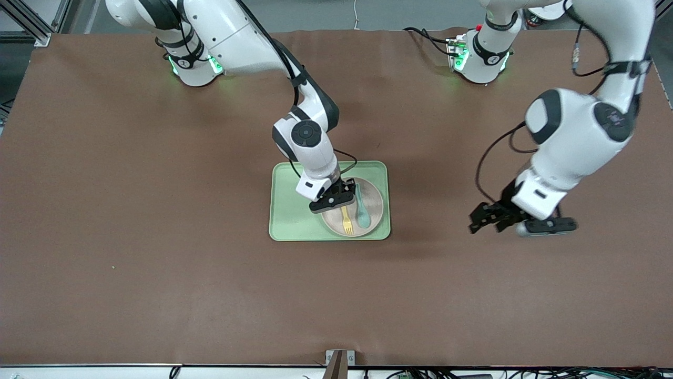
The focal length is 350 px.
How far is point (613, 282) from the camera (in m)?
1.026
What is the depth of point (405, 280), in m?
1.038
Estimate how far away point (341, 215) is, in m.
1.106
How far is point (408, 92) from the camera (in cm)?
127.9
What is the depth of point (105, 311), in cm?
102.0
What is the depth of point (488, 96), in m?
1.266
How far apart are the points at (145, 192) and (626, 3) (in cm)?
129.4
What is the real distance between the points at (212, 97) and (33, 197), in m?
0.672
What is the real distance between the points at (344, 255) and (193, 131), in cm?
69.4
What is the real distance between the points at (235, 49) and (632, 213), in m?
1.260
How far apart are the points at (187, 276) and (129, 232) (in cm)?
24.8
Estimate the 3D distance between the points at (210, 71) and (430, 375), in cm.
124.0
